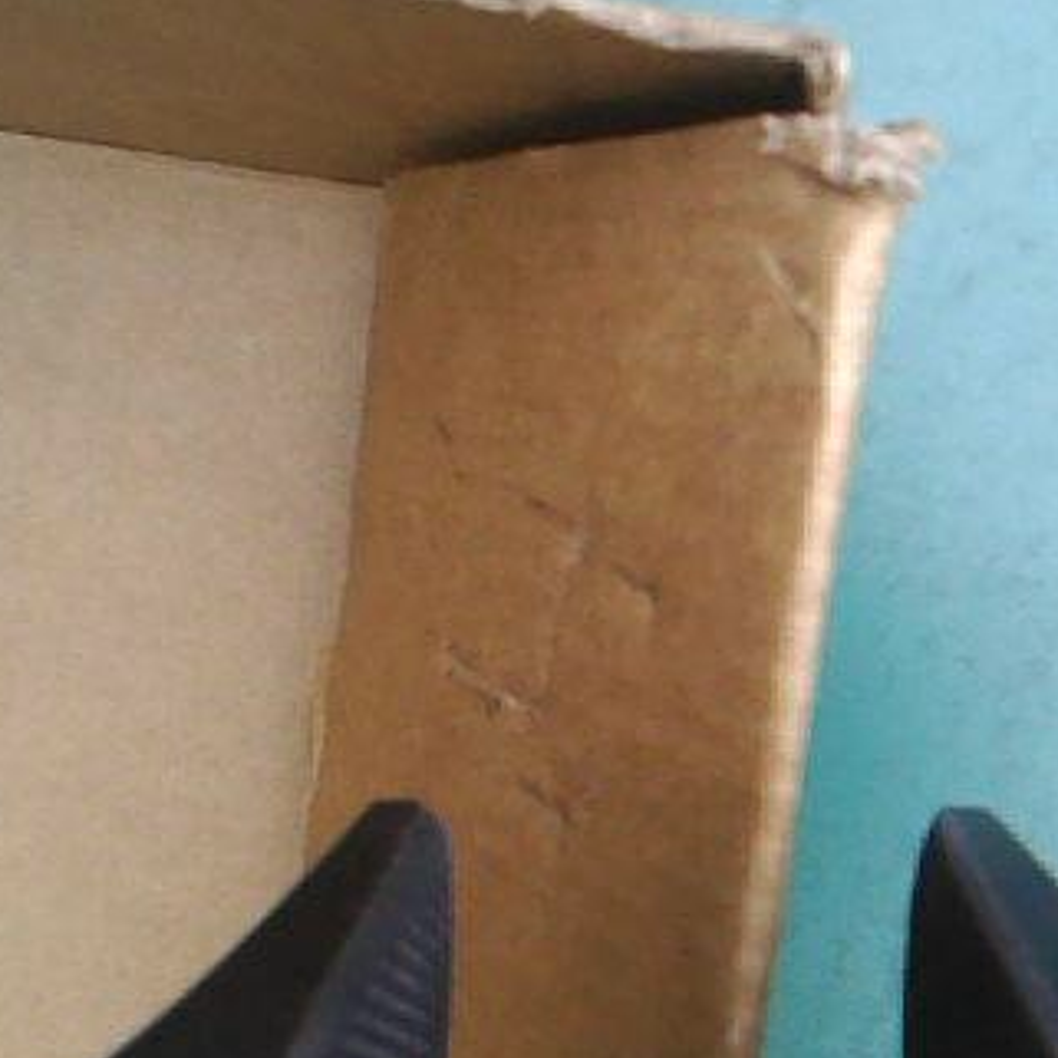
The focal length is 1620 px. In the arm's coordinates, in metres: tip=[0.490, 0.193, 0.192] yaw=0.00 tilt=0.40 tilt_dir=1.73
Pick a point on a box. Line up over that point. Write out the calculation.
Box: at (219, 390)
Spot straight below the gripper: (676, 921)
Error right in the picture ~ -0.069 m
Error up in the picture ~ 0.048 m
Picture right, in the arm's axes = (cos(yaw), sin(yaw)) = (cos(0.00), sin(0.00)) = (1.000, 0.000)
Picture up, in the arm's axes = (-sin(yaw), cos(yaw)) = (0.000, 1.000)
Move = error right * picture right + error up * picture up = -0.069 * (1.000, 0.000) + 0.048 * (0.000, 1.000) = (-0.069, 0.048) m
Goal = tip + move = (0.490, 0.193) + (-0.069, 0.048) = (0.421, 0.241) m
Length of the move = sqrt((-0.069)**2 + 0.048**2) = 0.084 m
Lined up to begin with (within 0.02 m)? 0.084 >= 0.02, so no
